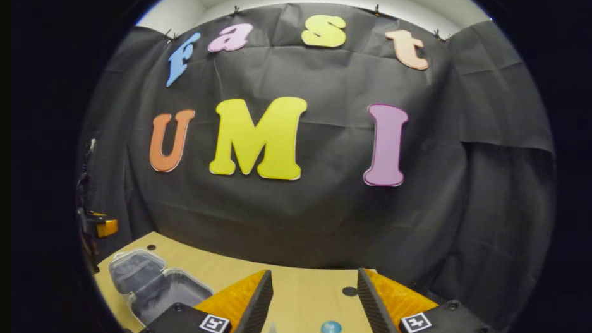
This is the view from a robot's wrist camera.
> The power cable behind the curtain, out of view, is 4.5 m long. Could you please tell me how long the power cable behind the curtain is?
The power cable behind the curtain is 4.5 m long.
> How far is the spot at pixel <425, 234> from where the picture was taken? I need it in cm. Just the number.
62.0
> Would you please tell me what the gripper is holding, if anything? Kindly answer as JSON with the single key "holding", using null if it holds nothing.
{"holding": null}
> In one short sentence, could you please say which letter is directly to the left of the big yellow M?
The orange letter U is directly to the left of the big yellow M.
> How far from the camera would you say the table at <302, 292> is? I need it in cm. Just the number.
50.0
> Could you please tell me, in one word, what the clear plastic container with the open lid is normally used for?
Storage
